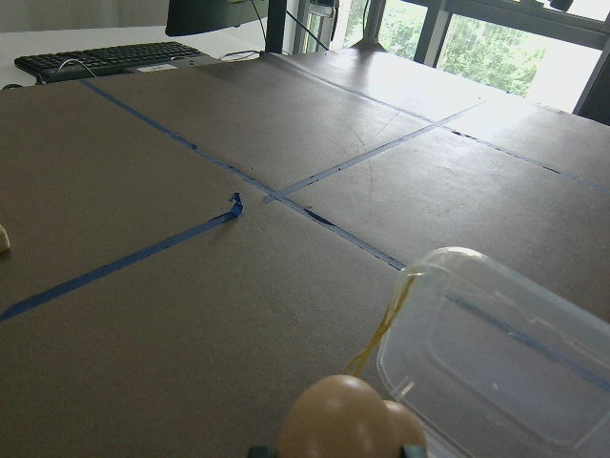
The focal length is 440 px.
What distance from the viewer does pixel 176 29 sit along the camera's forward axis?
817 millimetres

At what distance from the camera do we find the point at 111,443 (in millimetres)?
234

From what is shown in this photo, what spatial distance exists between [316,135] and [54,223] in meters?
0.366

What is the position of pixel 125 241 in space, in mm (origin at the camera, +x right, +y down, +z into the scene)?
(-150, 9, 370)

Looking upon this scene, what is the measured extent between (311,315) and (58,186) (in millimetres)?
275

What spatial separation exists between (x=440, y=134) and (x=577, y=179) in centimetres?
21.1

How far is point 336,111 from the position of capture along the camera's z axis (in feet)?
2.389

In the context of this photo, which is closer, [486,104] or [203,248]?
[203,248]

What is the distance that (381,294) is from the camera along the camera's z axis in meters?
0.369

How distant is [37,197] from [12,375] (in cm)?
20.0

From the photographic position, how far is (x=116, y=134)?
53.0cm

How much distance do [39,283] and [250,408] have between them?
0.180 m

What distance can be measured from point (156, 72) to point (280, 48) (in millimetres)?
363

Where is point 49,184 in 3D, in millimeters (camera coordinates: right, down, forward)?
(-244, -44, 420)

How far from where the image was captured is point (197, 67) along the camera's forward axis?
2.634 ft

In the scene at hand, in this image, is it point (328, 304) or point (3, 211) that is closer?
point (328, 304)

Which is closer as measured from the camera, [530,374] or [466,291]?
[466,291]

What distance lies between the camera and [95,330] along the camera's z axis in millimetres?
292

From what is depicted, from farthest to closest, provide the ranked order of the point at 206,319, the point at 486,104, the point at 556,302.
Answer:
the point at 486,104 > the point at 206,319 > the point at 556,302

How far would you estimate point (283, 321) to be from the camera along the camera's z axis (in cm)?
32.6

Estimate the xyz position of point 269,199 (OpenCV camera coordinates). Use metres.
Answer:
(-0.037, -0.032, 0.464)

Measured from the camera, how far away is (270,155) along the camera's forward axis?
55.2cm

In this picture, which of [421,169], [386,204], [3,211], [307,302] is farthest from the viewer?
[421,169]
